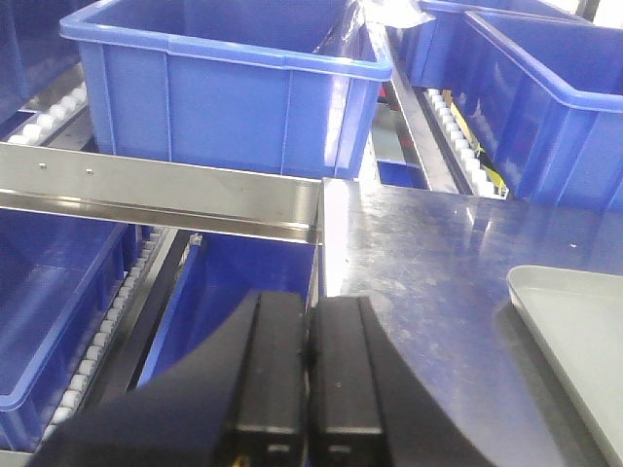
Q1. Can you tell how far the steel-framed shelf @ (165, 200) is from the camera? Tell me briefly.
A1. 0.613m, roughly.

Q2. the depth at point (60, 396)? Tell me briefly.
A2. About 0.919m from the camera.

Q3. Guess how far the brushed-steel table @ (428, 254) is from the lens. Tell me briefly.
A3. Estimated at 0.447m.

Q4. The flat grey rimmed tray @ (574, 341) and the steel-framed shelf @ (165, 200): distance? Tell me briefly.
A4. roughly 0.468m

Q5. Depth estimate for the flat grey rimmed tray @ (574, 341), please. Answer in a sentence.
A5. I'd estimate 0.348m.

